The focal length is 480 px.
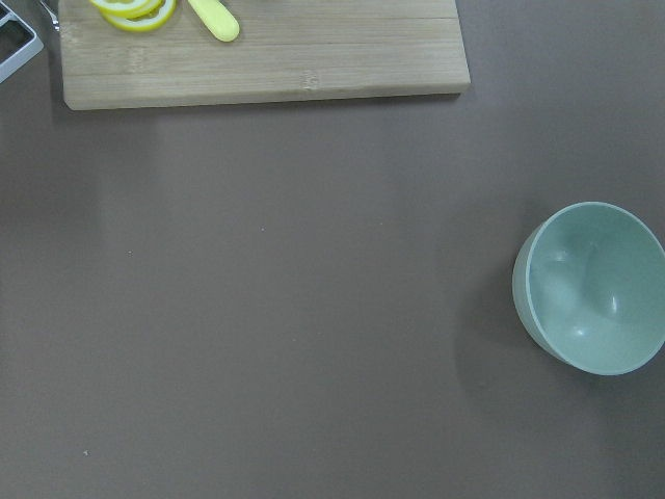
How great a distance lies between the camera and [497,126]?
0.444 m

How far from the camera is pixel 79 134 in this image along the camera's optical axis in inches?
14.57

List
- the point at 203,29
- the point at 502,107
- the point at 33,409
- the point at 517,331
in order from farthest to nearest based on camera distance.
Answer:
the point at 502,107 → the point at 517,331 → the point at 203,29 → the point at 33,409

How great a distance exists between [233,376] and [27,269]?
0.549 feet

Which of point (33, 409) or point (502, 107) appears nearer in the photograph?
point (33, 409)

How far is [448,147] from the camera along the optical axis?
431mm

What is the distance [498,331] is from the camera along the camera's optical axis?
1.355ft

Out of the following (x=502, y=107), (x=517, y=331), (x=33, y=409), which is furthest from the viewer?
(x=502, y=107)

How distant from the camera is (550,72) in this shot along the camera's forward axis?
1.526 feet

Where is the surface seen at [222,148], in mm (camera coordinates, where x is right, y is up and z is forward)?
(-89, 84, 390)

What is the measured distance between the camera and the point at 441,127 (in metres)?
0.432

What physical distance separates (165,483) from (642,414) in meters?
0.404

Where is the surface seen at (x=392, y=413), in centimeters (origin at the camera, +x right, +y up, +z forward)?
(4.7, -12.8, 38.4)

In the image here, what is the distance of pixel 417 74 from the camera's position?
0.417m

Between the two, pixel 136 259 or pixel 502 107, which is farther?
pixel 502 107

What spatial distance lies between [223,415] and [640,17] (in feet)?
1.839

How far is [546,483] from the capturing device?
15.73 inches

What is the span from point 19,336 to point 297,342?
0.198 meters

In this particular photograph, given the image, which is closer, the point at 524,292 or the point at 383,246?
the point at 524,292

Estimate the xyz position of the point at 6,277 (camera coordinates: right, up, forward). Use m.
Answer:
(-0.234, -0.018, 0.345)

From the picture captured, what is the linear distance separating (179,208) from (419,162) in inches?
8.09

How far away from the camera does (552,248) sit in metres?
0.423

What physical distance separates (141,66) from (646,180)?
0.468m
